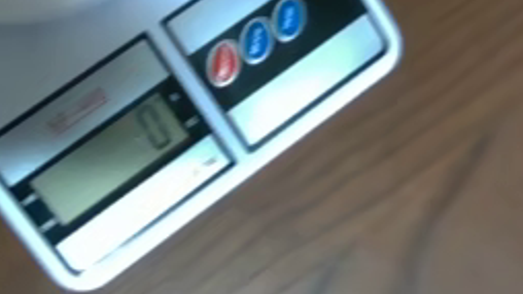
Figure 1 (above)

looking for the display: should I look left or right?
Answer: Left
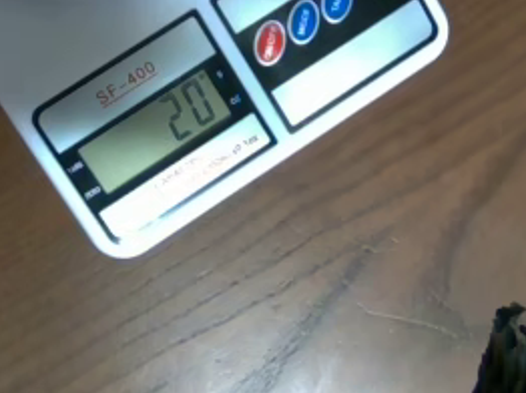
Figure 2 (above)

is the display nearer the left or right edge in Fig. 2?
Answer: Left
